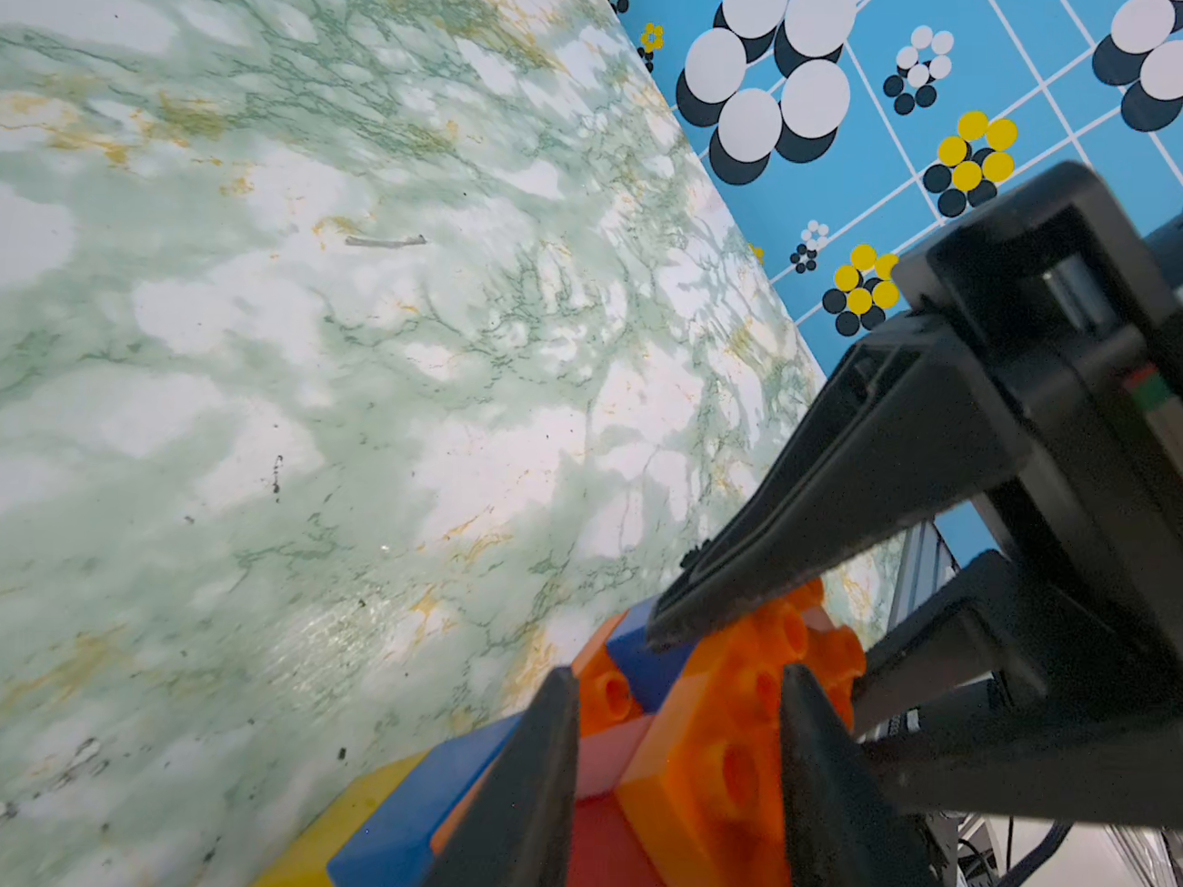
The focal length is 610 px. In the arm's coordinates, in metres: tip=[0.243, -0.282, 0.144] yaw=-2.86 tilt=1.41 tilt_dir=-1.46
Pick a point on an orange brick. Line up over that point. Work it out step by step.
Orange brick: at (729, 779)
Where the gripper would land: (421, 799)
Error right in the picture ≈ 0.009 m
Error up in the picture ≈ -0.009 m, after correcting for the viewing angle (in raw pixels, the point is above the landing spot)
Picture right, in the arm's axes = (cos(yaw), sin(yaw)) = (cos(-2.86), sin(-2.86)) = (-0.961, -0.278)
Picture up, in the arm's axes = (-sin(yaw), cos(yaw)) = (0.278, -0.961)
Move = error right × picture right + error up × picture up = 0.009 × (-0.961, -0.278) + (-0.009) × (0.278, -0.961) = (-0.011, 0.006) m
Goal = tip + move = (0.243, -0.282) + (-0.011, 0.006) = (0.232, -0.276) m
Length of the move = √((-0.011)² + 0.006²) = 0.013 m
Lined up to begin with (within 0.02 m)? 0.013 < 0.02, so yes
